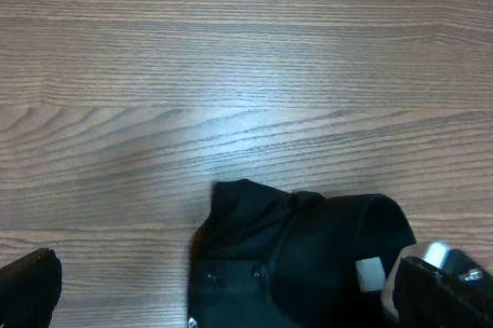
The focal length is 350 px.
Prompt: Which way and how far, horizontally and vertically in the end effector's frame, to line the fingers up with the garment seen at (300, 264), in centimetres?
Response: 6.6 centimetres to the right, then 17.5 centimetres down

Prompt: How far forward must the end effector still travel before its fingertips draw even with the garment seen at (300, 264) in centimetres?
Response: 17.7 centimetres

